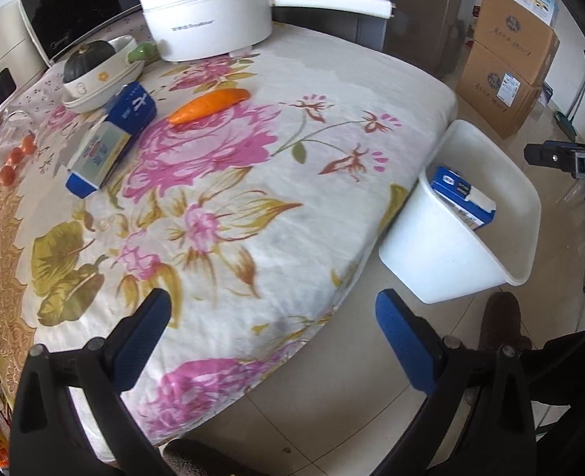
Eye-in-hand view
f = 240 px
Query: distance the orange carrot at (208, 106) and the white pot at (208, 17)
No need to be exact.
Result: 17 cm
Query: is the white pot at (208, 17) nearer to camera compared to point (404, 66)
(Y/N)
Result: Y
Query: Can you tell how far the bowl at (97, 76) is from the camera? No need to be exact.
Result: 21 cm
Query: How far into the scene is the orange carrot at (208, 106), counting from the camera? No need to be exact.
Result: 22 cm
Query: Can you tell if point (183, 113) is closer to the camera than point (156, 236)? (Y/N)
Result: N
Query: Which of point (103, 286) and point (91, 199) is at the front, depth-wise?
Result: point (103, 286)
